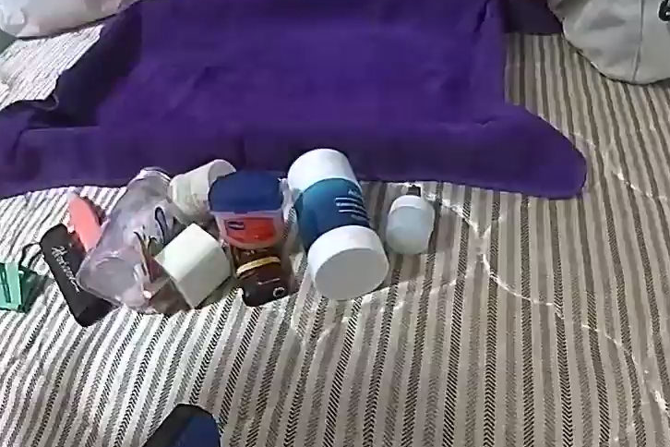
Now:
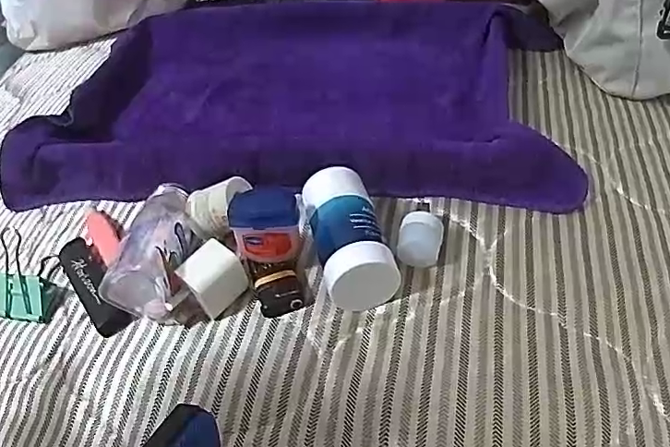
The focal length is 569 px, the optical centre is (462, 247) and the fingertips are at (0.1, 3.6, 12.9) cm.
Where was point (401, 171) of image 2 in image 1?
[391, 155]
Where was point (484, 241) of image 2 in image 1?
[477, 227]
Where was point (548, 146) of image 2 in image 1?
[545, 129]
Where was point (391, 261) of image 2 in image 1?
[379, 247]
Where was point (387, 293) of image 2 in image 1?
[374, 280]
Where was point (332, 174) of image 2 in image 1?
[319, 156]
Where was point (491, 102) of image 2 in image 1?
[486, 86]
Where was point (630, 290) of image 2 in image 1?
[631, 280]
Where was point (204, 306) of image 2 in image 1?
[184, 294]
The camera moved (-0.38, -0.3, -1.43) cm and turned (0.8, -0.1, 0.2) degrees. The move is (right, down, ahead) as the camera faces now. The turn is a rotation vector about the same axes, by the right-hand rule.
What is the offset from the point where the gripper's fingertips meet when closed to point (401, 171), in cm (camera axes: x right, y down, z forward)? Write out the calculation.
Match in image 1: (391, 155)
Lens distortion: small
Corrected for the turn = (391, 155) rotated by (-0.8, 0.1, -0.2) degrees = (392, 163)
Shift in x = 392 − 401 = -9 px, too small to triangulate
Depth by eye ≈ 32.2 cm
Right of the camera = (x − centre x) × depth / focal length = (401 − 462) × 32.2 / 569 = -3.5 cm
Down from the camera = (y − centre y) × depth / focal length = (171 − 247) × 32.2 / 569 = -4.3 cm
From the fingertips = (right, down, depth) − fingertips = (-3.5, -4.3, 32.2) − (0.1, 3.6, 12.9) = (-3.6, -7.9, 19.3) cm
Between the fingers? no
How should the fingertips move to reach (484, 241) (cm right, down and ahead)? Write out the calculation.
Match in image 1: (477, 227)
Lens distortion: small
Corrected for the turn = (477, 227) rotated by (-0.8, 0.1, -0.2) degrees = (478, 235)
Shift in x = 478 − 484 = -6 px, too small to triangulate
Depth by eye ≈ 31.7 cm
Right of the camera = (x − centre x) × depth / focal length = (484 − 462) × 31.7 / 569 = 1.2 cm
Down from the camera = (y − centre y) × depth / focal length = (241 − 247) × 31.7 / 569 = -0.3 cm
From the fingertips = (right, down, depth) − fingertips = (1.2, -0.3, 31.7) − (0.1, 3.6, 12.9) = (1.1, -3.9, 18.8) cm
Between the fingers? no
